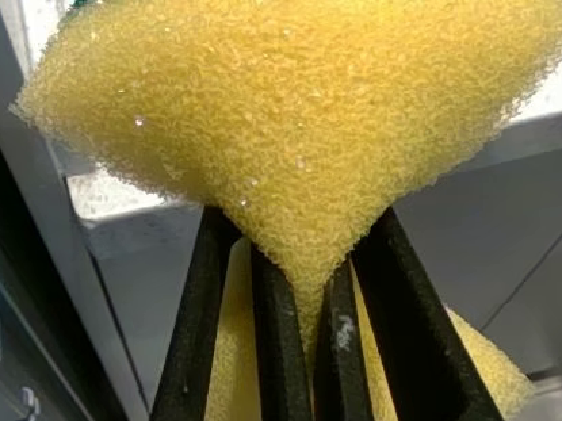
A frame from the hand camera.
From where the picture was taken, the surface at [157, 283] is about 0.443m away.
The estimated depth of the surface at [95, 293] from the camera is 0.432m.
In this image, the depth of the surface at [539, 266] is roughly 0.670m.
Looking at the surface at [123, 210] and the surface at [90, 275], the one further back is the surface at [90, 275].
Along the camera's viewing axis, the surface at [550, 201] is 0.548m out.
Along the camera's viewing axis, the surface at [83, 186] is 0.355m out.
